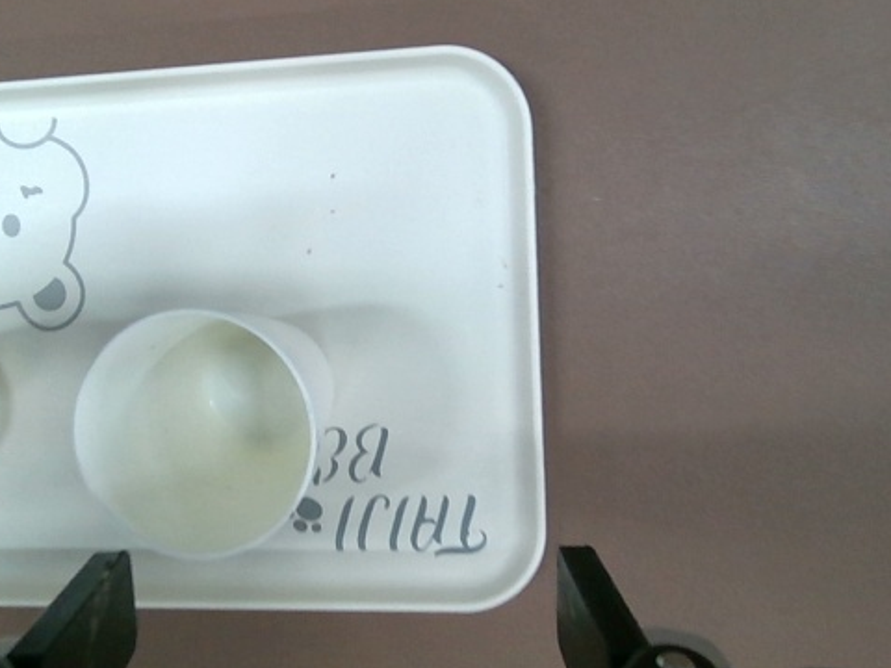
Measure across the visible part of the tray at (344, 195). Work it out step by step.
Real size ≈ 22.4 cm
Edge pixels: (160, 72), (201, 608)
Size in the image = sqrt((201 - 160)^2 + (608 - 72)^2) = 538 px
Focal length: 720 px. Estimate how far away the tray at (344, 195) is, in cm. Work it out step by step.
Depth = focal length * real size / size in the image = 720 * 22.4 / 538 = 30.0 cm
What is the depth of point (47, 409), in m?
0.31
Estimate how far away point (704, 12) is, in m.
0.27
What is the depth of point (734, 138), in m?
0.28
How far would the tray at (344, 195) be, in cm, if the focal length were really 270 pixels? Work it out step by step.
Depth = focal length * real size / size in the image = 270 * 22.4 / 538 = 11.2 cm
